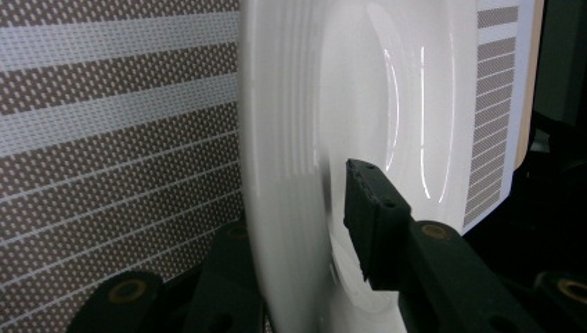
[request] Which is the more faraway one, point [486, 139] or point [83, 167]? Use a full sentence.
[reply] Of point [486, 139] and point [83, 167], the one farther from the camera is point [486, 139].
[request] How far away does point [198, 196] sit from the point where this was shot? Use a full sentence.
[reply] Point [198, 196] lies at roughly 12.1 cm from the camera.
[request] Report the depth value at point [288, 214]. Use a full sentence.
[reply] The estimated depth of point [288, 214] from the camera is 6.0 cm.
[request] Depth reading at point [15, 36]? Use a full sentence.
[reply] Relative to the camera, point [15, 36] sits at a depth of 8.4 cm.
